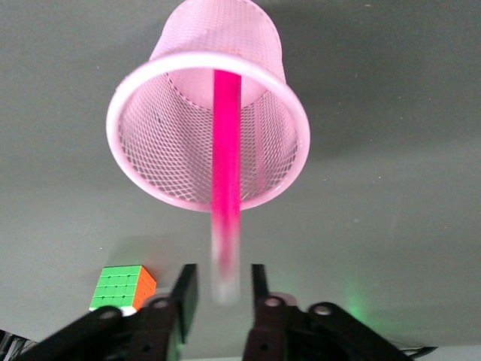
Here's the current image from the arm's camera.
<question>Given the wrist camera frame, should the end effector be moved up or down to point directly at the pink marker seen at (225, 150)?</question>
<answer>Nudge it up.</answer>
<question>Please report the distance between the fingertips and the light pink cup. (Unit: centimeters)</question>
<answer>roughly 9.5 centimetres</answer>
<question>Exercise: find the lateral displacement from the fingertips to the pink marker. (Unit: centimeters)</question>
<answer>Approximately 0.3 centimetres to the right.</answer>
